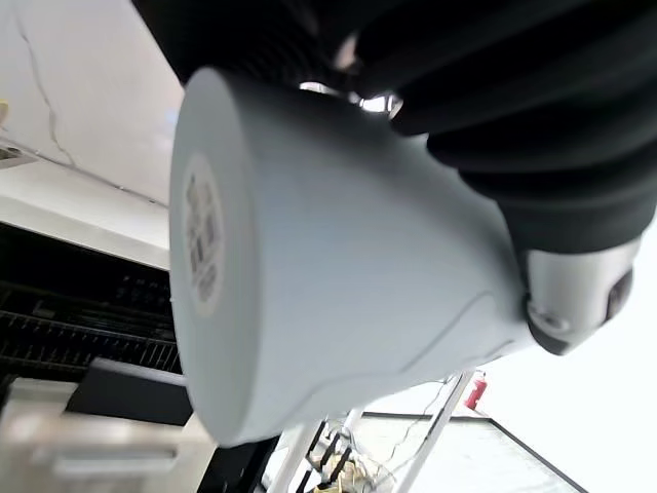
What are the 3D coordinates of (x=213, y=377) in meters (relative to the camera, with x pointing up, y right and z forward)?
(-0.026, -0.028, 0.074)

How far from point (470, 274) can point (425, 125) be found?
36 mm

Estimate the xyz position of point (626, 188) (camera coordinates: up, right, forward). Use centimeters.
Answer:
(1.2, 4.6, 5.1)

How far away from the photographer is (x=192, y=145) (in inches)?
3.01

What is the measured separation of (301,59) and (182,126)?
0.115 ft

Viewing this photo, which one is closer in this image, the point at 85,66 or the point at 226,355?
the point at 226,355

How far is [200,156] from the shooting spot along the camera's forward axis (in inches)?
2.86

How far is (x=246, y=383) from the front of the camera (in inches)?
2.39

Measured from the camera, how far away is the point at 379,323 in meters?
0.066

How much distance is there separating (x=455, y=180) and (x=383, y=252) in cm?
2.8

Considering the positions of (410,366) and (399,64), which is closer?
(399,64)

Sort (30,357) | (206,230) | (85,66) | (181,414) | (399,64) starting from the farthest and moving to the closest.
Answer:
(85,66), (30,357), (181,414), (206,230), (399,64)

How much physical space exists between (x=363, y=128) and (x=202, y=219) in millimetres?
41

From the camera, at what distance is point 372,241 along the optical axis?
6.2 cm

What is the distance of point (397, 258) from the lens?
0.065 meters

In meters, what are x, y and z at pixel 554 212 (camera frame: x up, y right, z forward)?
(0.010, 0.040, 0.059)

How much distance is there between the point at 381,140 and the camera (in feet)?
0.231

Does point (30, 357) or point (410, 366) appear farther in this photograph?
point (30, 357)

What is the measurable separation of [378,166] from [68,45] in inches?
48.84

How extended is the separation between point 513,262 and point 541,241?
0.016 m

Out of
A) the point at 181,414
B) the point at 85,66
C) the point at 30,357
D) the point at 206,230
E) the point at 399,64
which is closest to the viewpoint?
the point at 399,64

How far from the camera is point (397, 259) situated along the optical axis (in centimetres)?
6.5

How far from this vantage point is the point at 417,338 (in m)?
0.072
